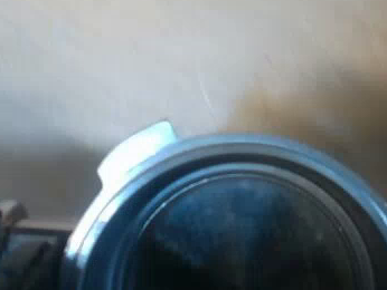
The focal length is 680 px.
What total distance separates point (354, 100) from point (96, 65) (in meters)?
0.071

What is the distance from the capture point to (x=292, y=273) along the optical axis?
0.125 metres

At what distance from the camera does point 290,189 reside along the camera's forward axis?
123mm

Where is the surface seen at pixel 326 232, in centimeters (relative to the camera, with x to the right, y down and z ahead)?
(2.4, 1.6, 12.4)

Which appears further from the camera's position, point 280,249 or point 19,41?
point 19,41

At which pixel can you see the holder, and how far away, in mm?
(237, 165), 121 mm

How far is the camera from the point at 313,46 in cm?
17.8

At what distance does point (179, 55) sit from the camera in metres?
0.185

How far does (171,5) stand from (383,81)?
2.35 inches

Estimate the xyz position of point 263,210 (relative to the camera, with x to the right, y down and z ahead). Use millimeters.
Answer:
(13, 12, 124)

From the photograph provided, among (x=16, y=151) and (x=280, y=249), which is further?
(x=16, y=151)

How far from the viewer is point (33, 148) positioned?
0.645 feet

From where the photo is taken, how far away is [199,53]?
0.604ft

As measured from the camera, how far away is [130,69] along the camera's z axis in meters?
0.188

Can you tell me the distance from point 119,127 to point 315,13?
6.2 cm

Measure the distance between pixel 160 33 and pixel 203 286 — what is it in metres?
0.083

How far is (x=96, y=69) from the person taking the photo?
190 millimetres

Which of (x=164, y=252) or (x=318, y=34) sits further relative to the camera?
(x=318, y=34)
